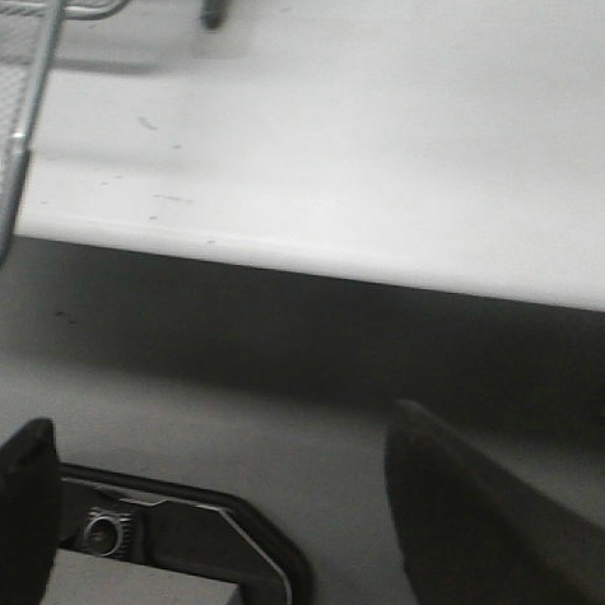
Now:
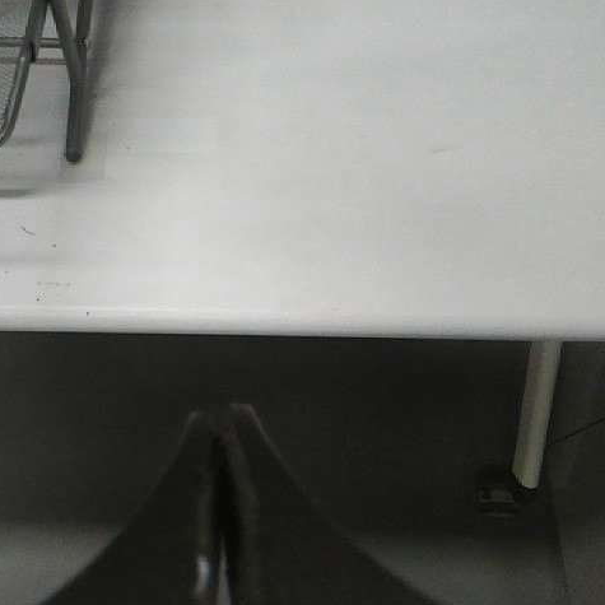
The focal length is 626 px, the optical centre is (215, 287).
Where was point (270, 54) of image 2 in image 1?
out of view
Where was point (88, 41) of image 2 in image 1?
out of view
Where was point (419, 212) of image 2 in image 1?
out of view
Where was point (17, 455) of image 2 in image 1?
[119, 307]
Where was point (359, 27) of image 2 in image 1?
out of view
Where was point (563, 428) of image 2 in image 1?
out of view
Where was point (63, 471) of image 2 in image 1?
[162, 329]
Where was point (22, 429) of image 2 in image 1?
[125, 283]
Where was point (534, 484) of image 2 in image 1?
out of view
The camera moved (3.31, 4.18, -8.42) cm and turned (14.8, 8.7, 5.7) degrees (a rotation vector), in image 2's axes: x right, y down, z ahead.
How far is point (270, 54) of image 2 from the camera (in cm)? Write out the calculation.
Match in image 1: out of view, so can't triangulate
Estimated depth ≈ 45.6 cm
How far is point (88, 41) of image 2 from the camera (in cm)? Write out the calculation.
Match in image 1: out of view, so can't triangulate
Estimated depth ≈ 45.6 cm
